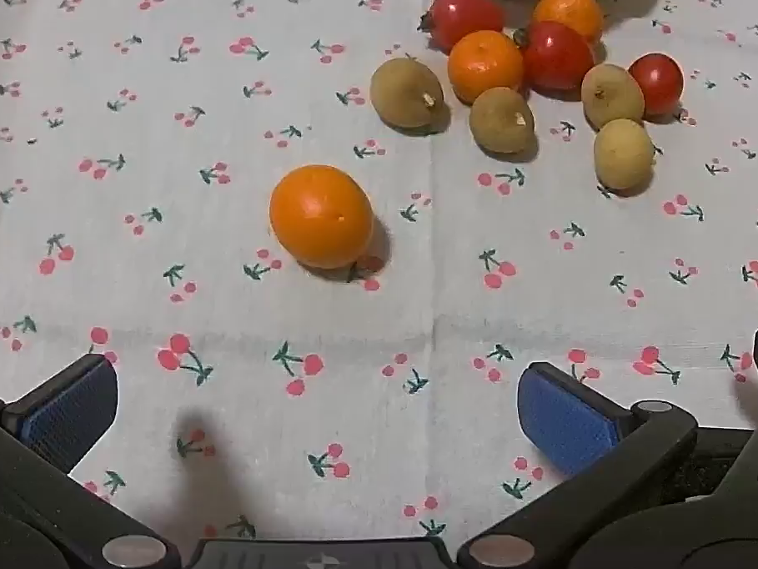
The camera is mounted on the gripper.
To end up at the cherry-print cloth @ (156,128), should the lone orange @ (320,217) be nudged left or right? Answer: left
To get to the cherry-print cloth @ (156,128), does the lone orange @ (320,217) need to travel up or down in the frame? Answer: up
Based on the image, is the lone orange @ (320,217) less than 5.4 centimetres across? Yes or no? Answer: Yes
